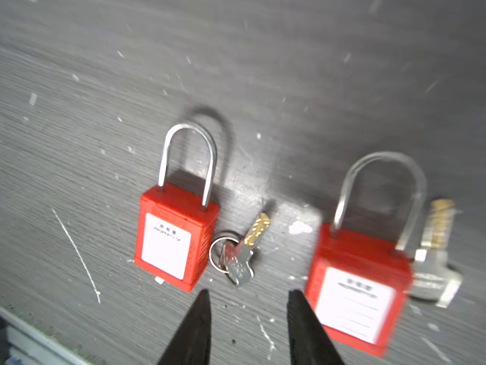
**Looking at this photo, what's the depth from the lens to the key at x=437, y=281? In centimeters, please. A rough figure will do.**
The key at x=437, y=281 sits about 12 cm away.

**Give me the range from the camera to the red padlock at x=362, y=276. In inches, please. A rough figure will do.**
It's 4 in away.

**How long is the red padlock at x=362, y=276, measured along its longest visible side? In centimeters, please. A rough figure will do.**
It's about 8 cm long.

